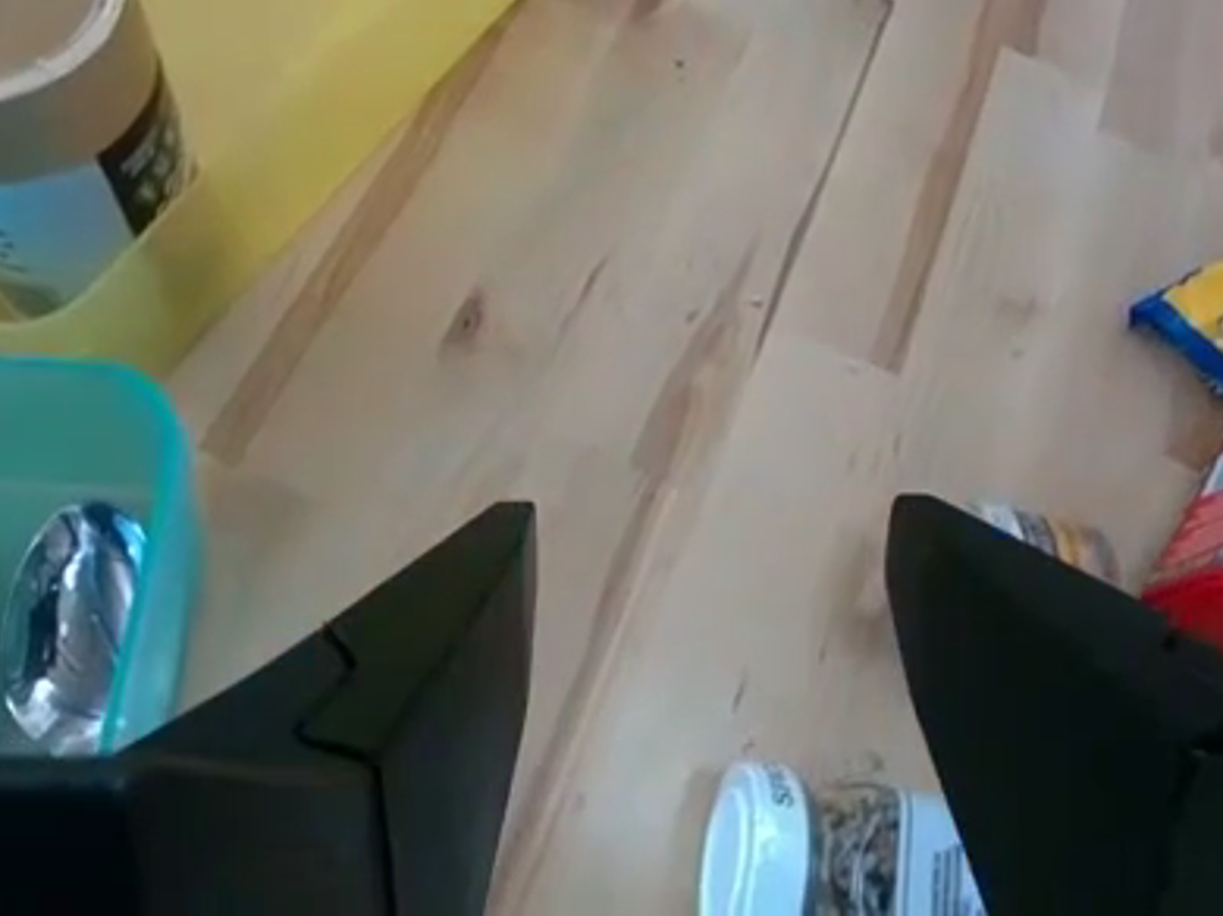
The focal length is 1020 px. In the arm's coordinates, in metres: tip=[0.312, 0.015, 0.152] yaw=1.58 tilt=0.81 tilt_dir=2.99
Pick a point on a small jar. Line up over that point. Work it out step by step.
Small jar: at (835, 848)
Where the gripper would land: (559, 718)
Error right in the picture ≈ 0.057 m
Error up in the picture ≈ -0.031 m
Picture right, in the arm's axes = (cos(yaw), sin(yaw)) = (cos(1.58), sin(1.58)) = (-0.009, 1.000)
Picture up, in the arm's axes = (-sin(yaw), cos(yaw)) = (-1.000, -0.009)
Move = error right × picture right + error up × picture up = 0.057 × (-0.009, 1.000) + (-0.031) × (-1.000, -0.009) = (0.030, 0.057) m
New position = tip + move = (0.312, 0.015) + (0.030, 0.057) = (0.342, 0.072) m
Distance to move = √(0.030² + 0.057²) = 0.064 m
Lined up already (within 0.02 m)? 0.064 ≥ 0.02, so no
